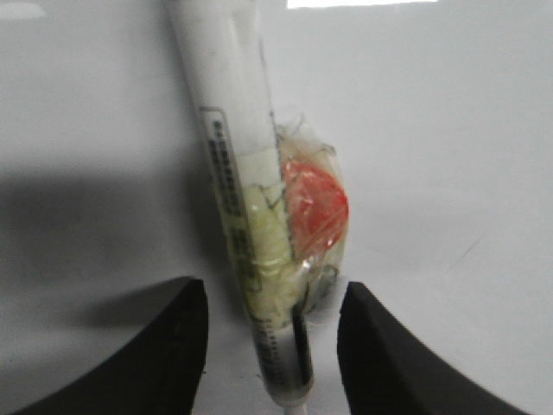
Input: Tell me the distance between the camera and pixel [323, 27]. (in mm)
Output: 95 mm
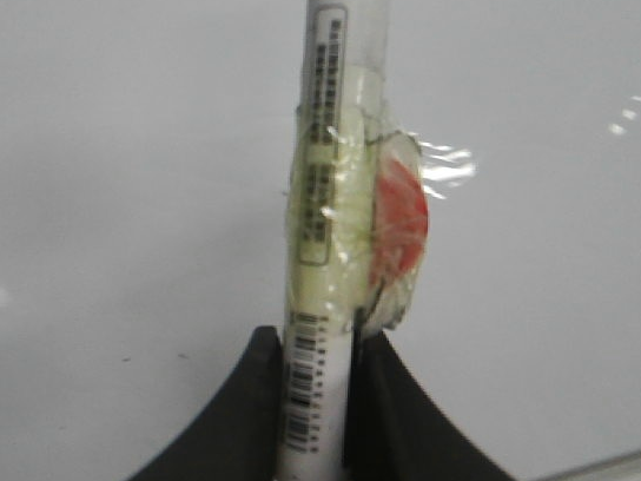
Input: Tell me the distance between the camera and pixel [640, 316]. (in mm)
Output: 228 mm
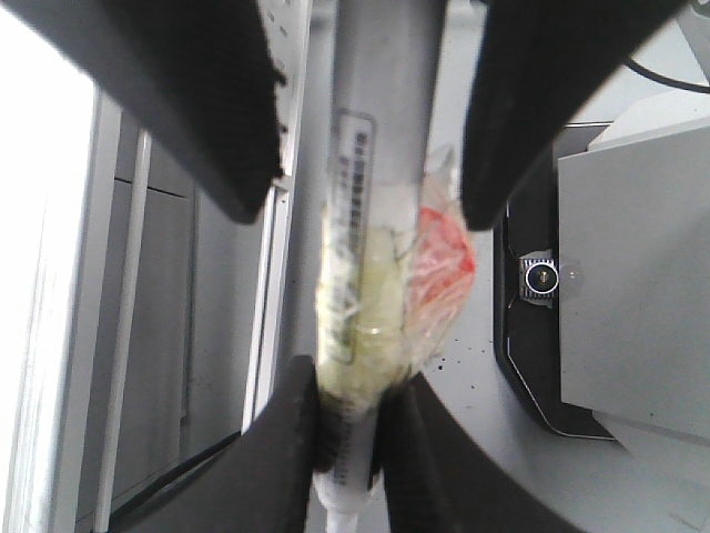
Input: Tell me the distance between the camera and pixel [688, 376]. (in mm)
Output: 540 mm
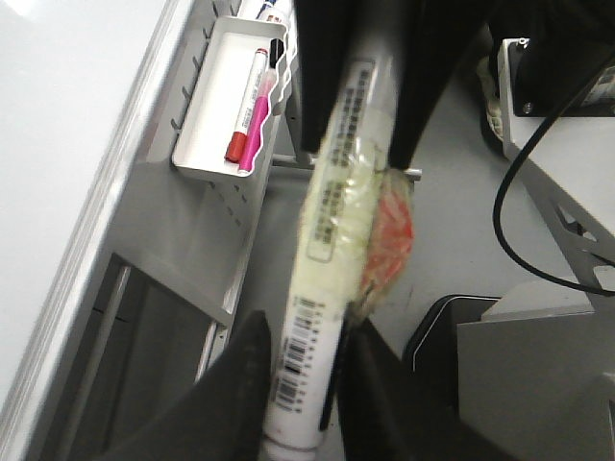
Input: Tell me the distance between the camera and pixel [248, 136]. (in mm)
Output: 493 mm
